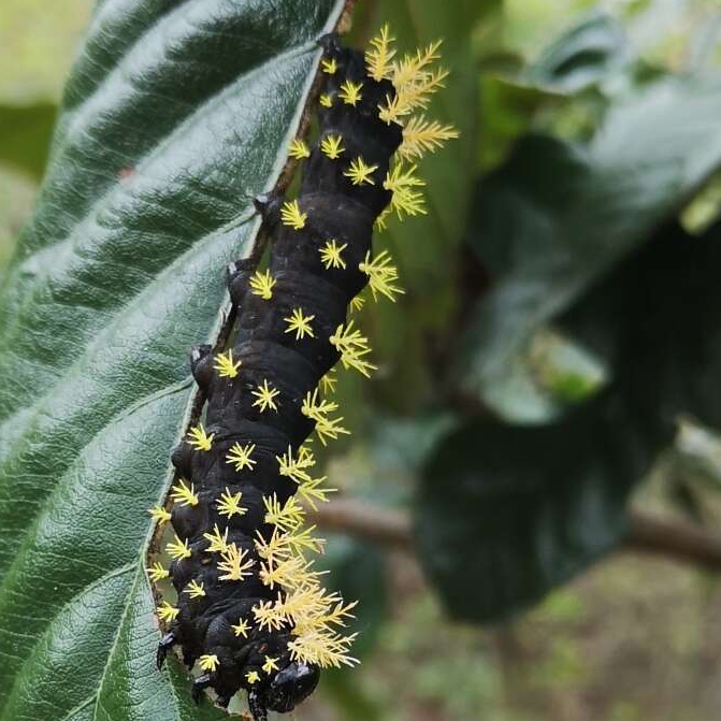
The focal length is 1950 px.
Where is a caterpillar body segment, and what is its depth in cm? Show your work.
Pixel: (284, 394)
Edge pixels: (217, 698), (383, 31)
Apparent size = sqrt((383 - 217)^2 + (698 - 31)^2) = 687 px
Actual size: about 8.2 cm
Distance from the camera = focal length * actual size / apparent size = 1950 * 8.2 / 687 = 23.3 cm
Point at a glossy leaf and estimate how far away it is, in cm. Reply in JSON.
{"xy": [162, 291], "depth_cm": 22.5}
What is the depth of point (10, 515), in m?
0.221
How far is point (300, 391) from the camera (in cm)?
23.1
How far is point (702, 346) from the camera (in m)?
0.318
